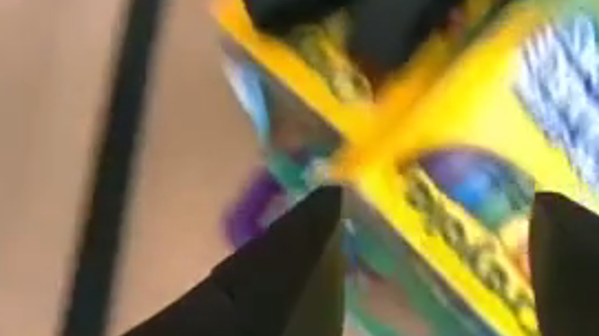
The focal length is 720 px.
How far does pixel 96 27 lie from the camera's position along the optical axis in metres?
0.27

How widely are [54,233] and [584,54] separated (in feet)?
0.56

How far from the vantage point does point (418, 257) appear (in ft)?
0.53

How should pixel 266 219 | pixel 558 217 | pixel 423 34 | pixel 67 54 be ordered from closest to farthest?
1. pixel 558 217
2. pixel 423 34
3. pixel 266 219
4. pixel 67 54

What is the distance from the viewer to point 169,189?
0.24 meters

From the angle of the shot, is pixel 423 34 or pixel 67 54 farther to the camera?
pixel 67 54

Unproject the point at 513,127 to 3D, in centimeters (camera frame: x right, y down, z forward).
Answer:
(4.9, -0.9, 16.0)

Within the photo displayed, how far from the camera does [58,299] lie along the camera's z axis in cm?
22.9

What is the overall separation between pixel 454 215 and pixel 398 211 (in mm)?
12

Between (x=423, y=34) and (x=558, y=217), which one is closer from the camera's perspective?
(x=558, y=217)

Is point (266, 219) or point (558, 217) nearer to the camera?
point (558, 217)

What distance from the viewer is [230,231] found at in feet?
0.72

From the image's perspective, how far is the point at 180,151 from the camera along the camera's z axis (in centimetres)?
24.0

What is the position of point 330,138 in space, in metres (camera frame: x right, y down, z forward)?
(0.009, -0.008, 0.190)

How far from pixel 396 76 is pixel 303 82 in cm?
2.6

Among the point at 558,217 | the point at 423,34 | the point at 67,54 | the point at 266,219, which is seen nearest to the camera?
the point at 558,217

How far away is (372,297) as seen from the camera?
197 mm

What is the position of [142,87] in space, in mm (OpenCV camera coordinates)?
(-54, -29, 254)

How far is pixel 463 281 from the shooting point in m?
0.16

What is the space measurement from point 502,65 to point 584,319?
3.52 inches

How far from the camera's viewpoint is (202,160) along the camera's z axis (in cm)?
23.7

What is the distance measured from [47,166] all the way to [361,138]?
12.4 cm
